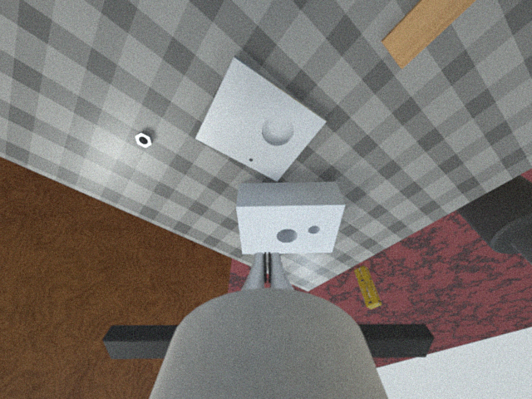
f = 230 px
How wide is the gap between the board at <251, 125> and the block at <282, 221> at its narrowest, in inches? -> 0.3
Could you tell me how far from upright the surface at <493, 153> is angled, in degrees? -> 90
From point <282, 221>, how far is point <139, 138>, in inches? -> 6.5
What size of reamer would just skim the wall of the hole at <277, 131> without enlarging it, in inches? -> 1.2
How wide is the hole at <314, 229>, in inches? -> 0.5
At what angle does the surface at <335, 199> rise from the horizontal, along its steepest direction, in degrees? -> 90
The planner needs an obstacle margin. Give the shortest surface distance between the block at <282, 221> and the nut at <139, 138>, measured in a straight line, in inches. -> 3.8
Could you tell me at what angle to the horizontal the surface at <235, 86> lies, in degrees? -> 0
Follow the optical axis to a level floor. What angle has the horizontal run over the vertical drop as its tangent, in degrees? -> 41
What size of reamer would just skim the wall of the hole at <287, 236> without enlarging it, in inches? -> 1.0
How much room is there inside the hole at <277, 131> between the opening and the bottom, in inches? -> 0.3
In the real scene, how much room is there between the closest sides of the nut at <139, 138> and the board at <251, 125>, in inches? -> 1.7
